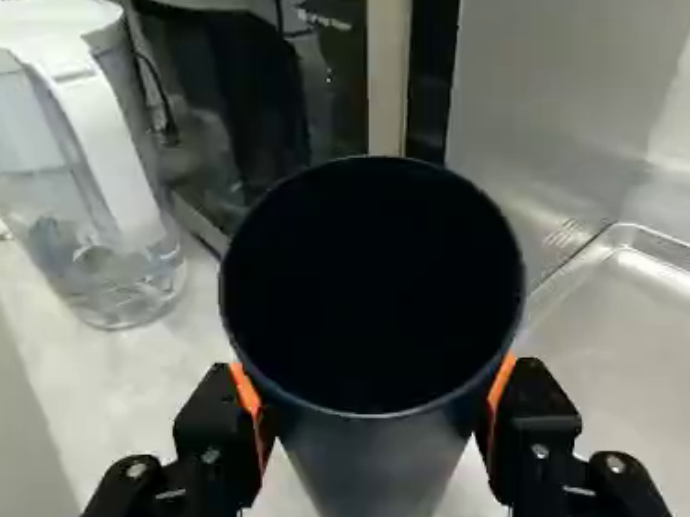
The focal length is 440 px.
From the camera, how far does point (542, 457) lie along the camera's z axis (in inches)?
4.53

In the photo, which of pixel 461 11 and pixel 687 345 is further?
pixel 687 345

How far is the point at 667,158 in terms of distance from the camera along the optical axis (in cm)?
46.7

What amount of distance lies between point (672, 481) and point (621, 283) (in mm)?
219

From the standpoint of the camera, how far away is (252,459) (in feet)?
0.43

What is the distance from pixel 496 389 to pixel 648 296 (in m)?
0.40

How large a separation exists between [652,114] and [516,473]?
16.79 inches

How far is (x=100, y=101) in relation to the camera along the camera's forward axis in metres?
0.26

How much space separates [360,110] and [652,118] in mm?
365

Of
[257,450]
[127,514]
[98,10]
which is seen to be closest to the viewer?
[127,514]

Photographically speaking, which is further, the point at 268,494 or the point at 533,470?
the point at 268,494

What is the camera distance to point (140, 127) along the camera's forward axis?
0.34 metres

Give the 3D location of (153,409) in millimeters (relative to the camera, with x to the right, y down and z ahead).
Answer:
(-154, 123, 359)

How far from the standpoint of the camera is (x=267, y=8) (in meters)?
0.22

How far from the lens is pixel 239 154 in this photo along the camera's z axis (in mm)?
332

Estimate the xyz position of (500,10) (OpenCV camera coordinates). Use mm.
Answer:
(67, -107, 184)

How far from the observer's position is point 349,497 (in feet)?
0.43

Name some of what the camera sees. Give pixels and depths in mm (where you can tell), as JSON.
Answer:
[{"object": "silver-and-black microwave", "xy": [549, 44], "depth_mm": 224}, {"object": "white-lidded clear plastic pitcher", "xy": [41, 154]}]
